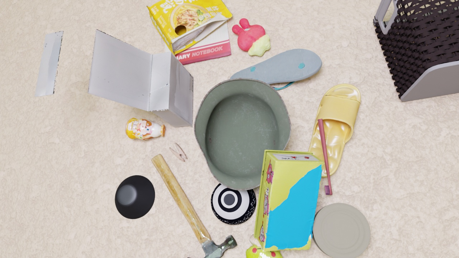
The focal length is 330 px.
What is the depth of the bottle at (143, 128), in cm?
96.0
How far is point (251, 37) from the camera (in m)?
0.962
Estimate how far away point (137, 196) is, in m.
0.889
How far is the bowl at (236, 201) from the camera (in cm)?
84.7
